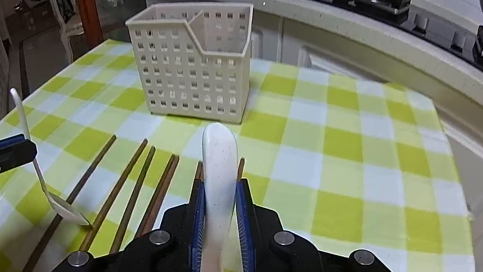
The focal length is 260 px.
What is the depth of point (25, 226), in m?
0.236
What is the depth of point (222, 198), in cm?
11.9
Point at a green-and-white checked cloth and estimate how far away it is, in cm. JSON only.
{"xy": [341, 149], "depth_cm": 31.5}
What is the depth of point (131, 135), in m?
0.356
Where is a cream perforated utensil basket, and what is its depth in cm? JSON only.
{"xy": [194, 61], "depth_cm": 31.0}
